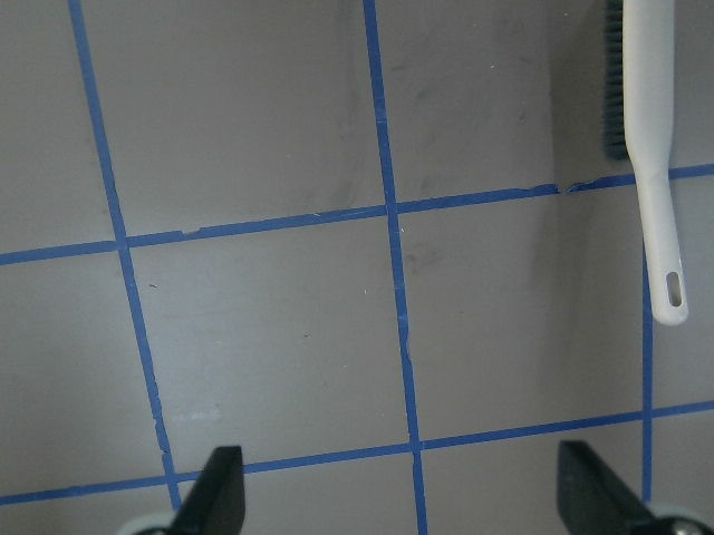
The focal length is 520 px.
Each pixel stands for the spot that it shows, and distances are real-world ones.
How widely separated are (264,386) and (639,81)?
421mm

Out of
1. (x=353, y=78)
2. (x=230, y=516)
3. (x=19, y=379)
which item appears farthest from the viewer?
(x=19, y=379)

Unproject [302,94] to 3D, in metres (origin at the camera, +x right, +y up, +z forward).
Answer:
(-0.053, 0.147, 0.445)

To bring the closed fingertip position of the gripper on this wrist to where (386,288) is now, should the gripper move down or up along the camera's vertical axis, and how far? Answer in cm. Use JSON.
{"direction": "up", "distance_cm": 3.7}

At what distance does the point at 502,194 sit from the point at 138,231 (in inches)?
13.00

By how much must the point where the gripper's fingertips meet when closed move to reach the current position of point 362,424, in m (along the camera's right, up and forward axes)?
(-0.013, -0.099, 0.352)

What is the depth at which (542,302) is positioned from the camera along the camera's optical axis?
1.620ft

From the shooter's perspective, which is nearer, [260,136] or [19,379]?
[260,136]

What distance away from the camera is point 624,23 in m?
0.407

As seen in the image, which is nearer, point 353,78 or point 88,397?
point 353,78

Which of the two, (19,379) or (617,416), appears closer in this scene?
(19,379)

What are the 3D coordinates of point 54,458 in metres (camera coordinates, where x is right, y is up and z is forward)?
(-0.304, -0.192, 0.504)

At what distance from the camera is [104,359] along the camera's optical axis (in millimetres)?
485

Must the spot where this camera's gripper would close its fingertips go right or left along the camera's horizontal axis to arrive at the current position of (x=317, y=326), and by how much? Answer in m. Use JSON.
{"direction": "left", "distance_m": 0.055}

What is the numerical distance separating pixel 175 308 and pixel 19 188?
0.553 ft

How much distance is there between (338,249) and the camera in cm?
47.4

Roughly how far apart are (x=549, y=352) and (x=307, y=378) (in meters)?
0.238

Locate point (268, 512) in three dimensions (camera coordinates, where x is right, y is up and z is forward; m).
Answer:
(-0.098, -0.254, 0.526)

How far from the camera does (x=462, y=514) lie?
537 millimetres

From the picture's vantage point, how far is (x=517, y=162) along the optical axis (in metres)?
0.465

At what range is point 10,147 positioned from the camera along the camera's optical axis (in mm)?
442

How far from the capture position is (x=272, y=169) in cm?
45.7

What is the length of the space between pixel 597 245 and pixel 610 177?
6.4 centimetres

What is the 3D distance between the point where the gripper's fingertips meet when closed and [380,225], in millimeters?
326

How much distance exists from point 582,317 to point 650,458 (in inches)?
7.02

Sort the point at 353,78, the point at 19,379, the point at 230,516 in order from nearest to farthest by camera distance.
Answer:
the point at 230,516
the point at 353,78
the point at 19,379

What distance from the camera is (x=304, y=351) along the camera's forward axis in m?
0.493
